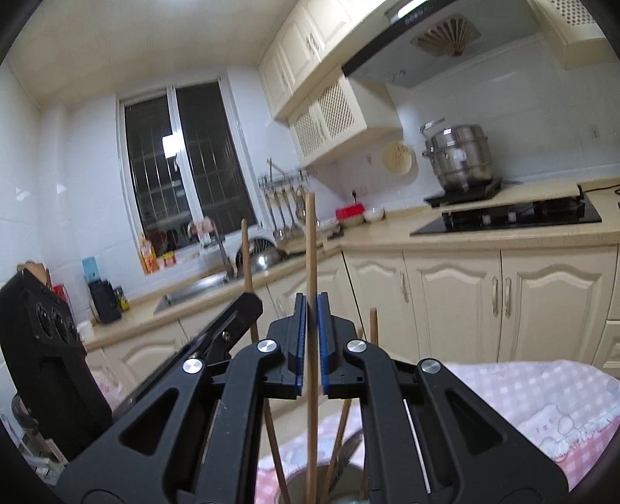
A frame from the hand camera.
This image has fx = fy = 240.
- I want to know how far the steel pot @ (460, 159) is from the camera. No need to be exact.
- ~74 centimeters
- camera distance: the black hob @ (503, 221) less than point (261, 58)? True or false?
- True
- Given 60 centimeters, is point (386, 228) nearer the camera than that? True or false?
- False
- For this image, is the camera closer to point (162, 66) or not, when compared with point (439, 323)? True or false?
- False
